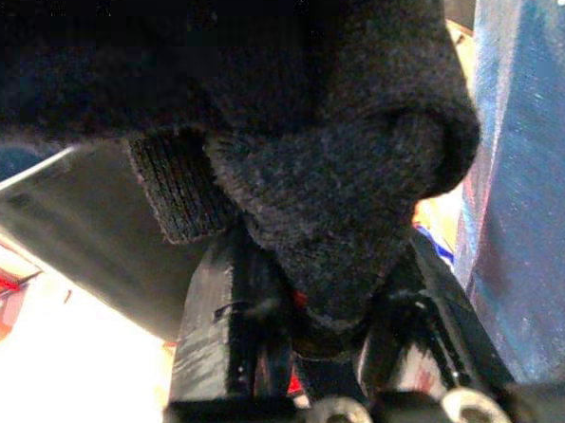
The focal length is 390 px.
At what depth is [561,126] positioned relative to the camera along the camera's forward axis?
0.541 ft

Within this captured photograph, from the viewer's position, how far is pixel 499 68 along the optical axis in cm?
20.8

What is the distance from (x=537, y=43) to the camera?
0.165 m

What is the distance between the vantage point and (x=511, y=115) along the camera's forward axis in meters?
0.203

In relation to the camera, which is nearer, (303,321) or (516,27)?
(303,321)

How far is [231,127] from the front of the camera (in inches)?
2.15

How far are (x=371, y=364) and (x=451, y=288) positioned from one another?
0.78 inches

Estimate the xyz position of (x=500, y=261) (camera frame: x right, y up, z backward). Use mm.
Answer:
(144, -33, -254)

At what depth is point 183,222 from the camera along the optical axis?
0.242 feet

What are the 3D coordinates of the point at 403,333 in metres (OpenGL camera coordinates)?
(0.020, -0.020, -0.063)

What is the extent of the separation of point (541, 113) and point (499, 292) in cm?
13.9

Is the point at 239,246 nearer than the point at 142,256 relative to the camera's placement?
Yes

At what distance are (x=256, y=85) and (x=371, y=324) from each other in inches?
1.67

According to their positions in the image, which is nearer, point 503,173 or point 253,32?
point 253,32

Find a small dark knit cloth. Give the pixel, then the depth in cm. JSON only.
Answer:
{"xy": [353, 176], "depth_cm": 5.3}

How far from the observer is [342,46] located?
0.053 metres

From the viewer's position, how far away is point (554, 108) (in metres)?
0.167

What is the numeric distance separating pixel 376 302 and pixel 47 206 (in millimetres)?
242
